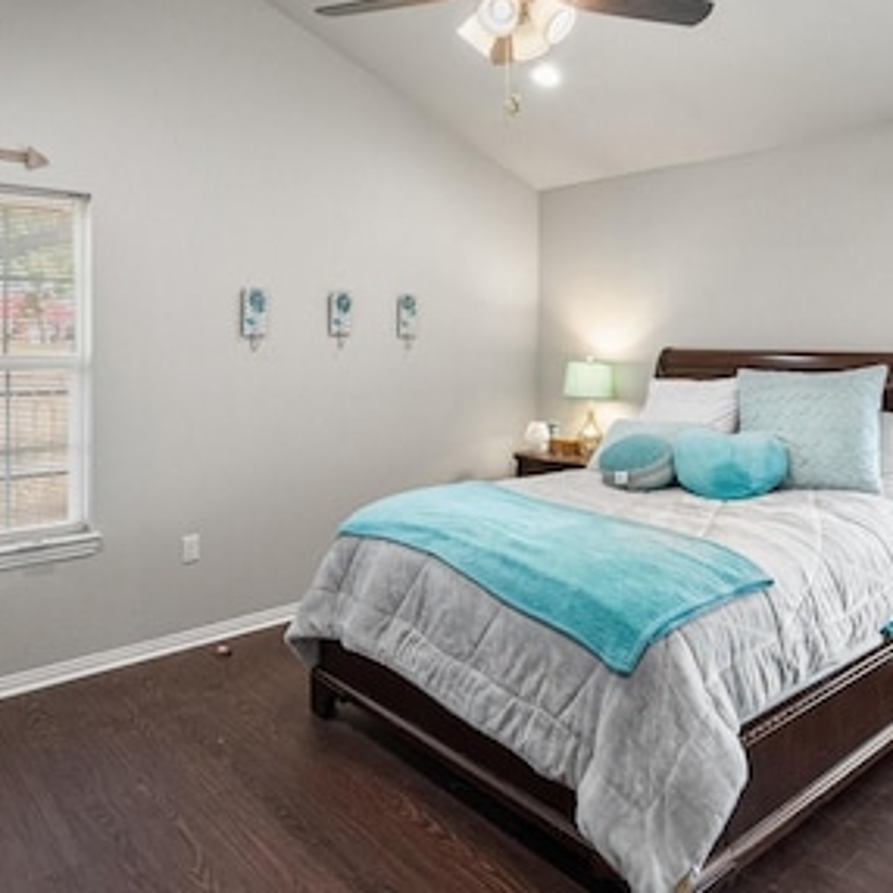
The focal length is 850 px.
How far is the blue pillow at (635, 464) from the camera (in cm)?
348.4
